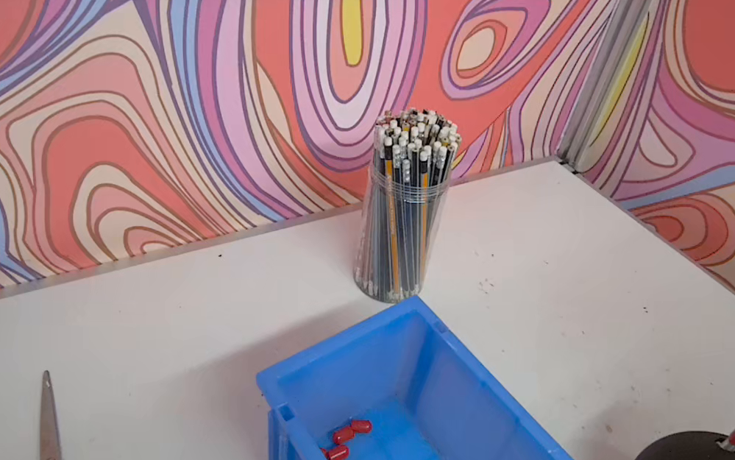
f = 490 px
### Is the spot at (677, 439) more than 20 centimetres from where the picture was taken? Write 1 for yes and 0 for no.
1

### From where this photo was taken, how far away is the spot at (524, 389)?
49.7 centimetres.

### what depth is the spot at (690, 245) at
76.8 centimetres.

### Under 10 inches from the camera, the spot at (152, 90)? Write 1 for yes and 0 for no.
0

